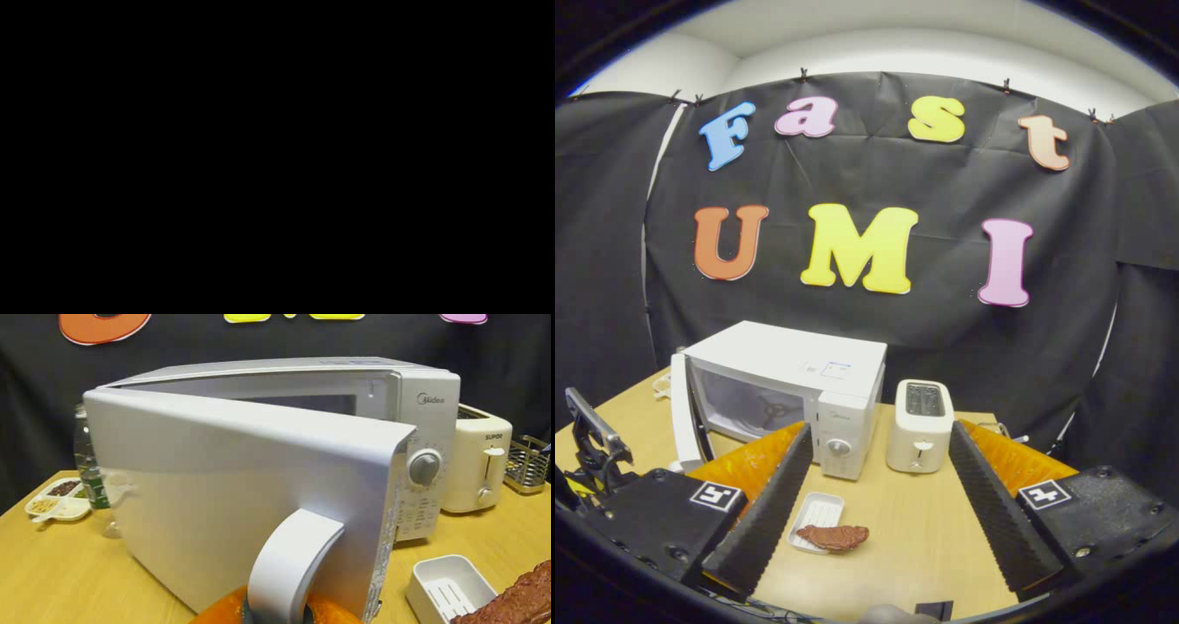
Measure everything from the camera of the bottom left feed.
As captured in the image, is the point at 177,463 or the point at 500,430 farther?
the point at 500,430

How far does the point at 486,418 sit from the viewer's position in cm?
39.2

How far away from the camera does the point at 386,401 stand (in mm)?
301

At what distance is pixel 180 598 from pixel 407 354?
75.0 cm

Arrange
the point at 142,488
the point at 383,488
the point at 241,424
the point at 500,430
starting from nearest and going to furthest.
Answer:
1. the point at 383,488
2. the point at 241,424
3. the point at 142,488
4. the point at 500,430

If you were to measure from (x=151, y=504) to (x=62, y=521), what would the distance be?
342 millimetres

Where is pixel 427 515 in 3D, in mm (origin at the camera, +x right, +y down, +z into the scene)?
(182, 64, 351)

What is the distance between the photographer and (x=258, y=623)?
11.3 centimetres

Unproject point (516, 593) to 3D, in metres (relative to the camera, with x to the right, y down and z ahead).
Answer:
(0.207, 0.125, 0.197)

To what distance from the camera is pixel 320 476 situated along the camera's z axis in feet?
0.378

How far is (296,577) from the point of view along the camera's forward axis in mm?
104

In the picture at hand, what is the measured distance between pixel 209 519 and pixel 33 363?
30.50 inches

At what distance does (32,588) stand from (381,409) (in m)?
0.481

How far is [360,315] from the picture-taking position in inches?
26.09

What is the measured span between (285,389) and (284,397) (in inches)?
0.41

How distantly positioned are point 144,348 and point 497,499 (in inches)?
30.82

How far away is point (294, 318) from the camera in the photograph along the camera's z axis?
2.164 feet

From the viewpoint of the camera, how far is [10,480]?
2.115 ft

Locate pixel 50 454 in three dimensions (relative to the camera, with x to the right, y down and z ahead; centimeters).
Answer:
(-58.4, -3.5, 68.1)

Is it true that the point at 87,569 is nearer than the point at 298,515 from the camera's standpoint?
No

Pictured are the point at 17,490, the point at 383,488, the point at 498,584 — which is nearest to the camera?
the point at 383,488

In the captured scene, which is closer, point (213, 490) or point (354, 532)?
point (354, 532)

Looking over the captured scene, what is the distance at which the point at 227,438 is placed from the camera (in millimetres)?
140
